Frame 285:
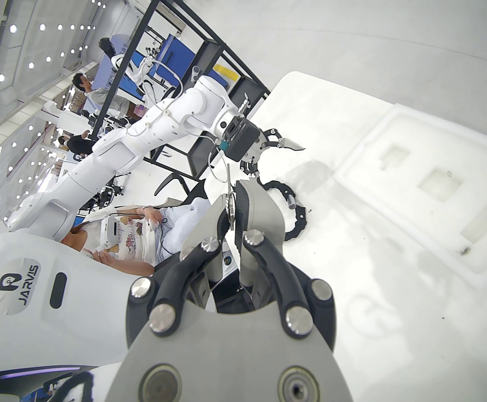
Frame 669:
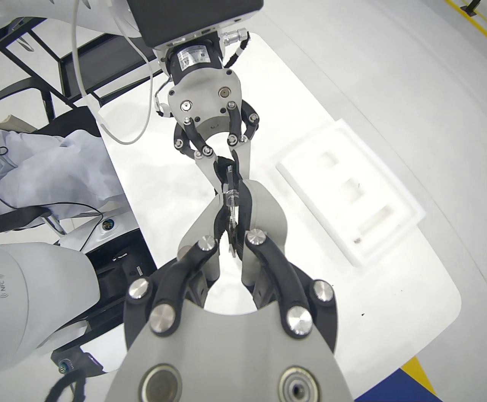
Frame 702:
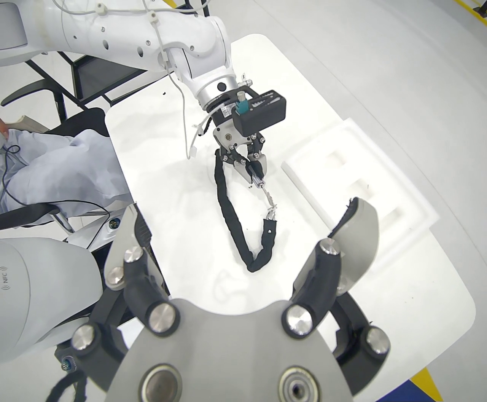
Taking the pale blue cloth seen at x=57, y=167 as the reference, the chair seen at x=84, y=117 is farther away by 0.26 m.
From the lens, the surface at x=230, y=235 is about 0.44 m away.
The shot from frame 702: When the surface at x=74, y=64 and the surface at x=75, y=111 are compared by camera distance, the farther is the surface at x=75, y=111.
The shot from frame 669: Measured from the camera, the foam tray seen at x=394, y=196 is 0.41 m away.
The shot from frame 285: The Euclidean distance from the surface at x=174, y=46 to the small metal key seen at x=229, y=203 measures 2.34 m.
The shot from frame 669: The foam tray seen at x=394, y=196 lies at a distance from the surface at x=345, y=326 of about 0.32 m.
